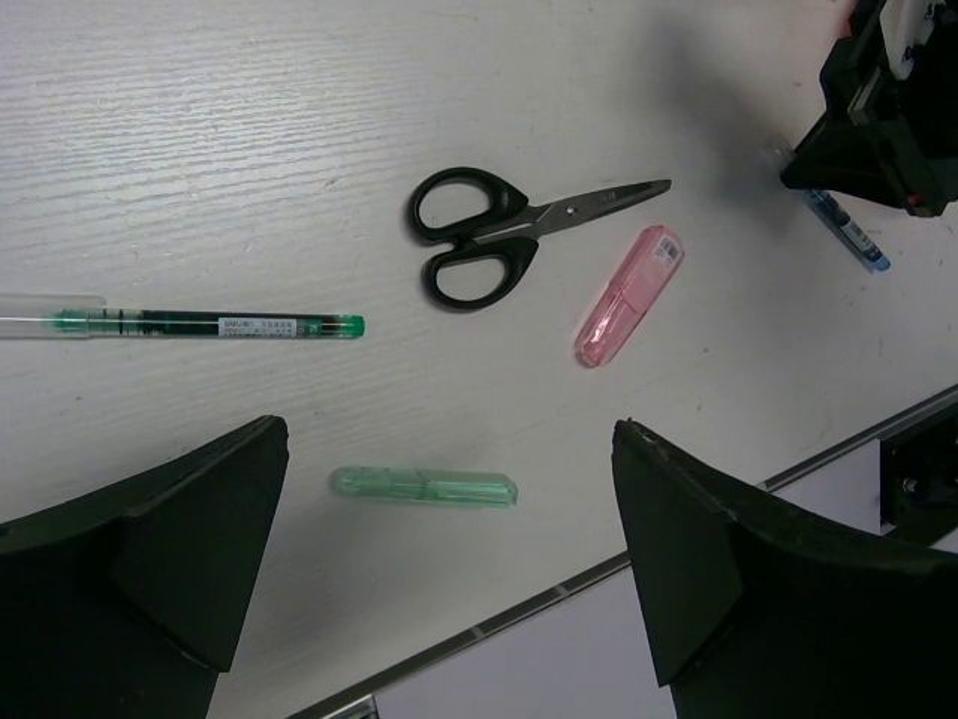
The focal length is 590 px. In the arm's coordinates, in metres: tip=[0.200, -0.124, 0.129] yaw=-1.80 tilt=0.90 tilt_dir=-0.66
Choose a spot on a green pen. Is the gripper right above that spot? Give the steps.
Green pen: pixel (196, 321)
Going straight down, the gripper lands at: (329, 382)
Offset right in the image ≈ -0.052 m
Offset up in the image ≈ 0.027 m
Image right, in the arm's axes = (cos(yaw), sin(yaw)) = (cos(-1.80), sin(-1.80)) = (-0.227, -0.974)
Image up, in the arm's axes = (-sin(yaw), cos(yaw)) = (0.974, -0.227)
Move = offset right × image right + offset up × image up = -0.052 × (-0.227, -0.974) + 0.027 × (0.974, -0.227) = (0.038, 0.045) m
New position = tip + move = (0.200, -0.124) + (0.038, 0.045) = (0.238, -0.079) m
Distance to move = √(0.038² + 0.045²) = 0.059 m
Lined up (within 0.02 m)? 0.059 ≥ 0.02, so no
